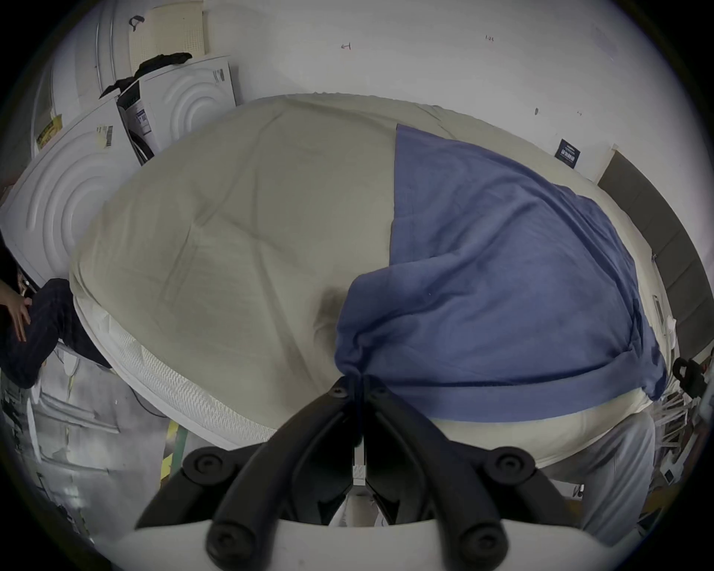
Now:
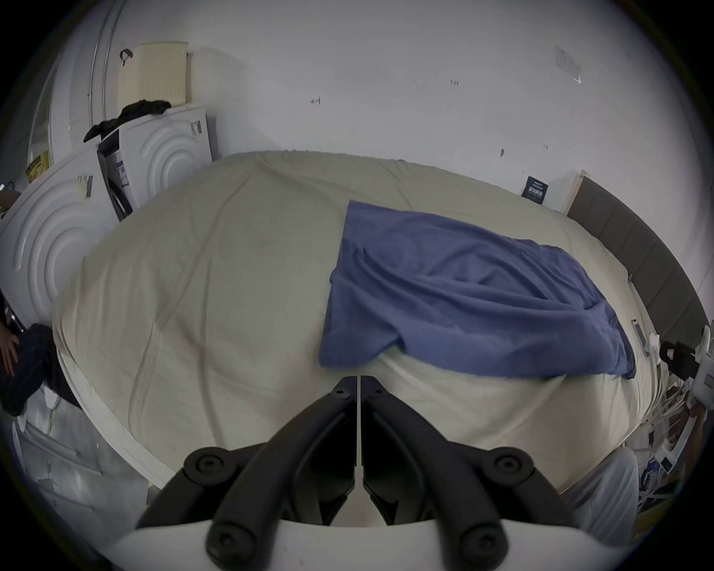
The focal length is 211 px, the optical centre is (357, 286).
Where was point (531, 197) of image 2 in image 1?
[564, 160]
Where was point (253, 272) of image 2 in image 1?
[308, 172]
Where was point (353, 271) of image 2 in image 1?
[412, 175]
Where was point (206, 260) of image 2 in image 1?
[252, 168]
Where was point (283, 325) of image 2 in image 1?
[348, 211]
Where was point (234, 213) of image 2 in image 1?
[276, 133]
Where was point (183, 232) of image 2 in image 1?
[220, 153]
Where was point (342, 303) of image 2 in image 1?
[407, 198]
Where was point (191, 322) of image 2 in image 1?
[239, 216]
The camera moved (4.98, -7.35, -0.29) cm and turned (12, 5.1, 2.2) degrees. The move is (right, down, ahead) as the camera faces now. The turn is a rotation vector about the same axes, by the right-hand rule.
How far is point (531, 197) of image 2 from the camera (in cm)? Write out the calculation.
Same point in image 1: (564, 160)
Lens distortion: too large to triangulate
Depth ~ 91.7 cm
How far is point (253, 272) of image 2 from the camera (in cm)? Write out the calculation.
Same point in image 1: (308, 172)
Lens distortion: too large to triangulate
Depth ~ 26.7 cm
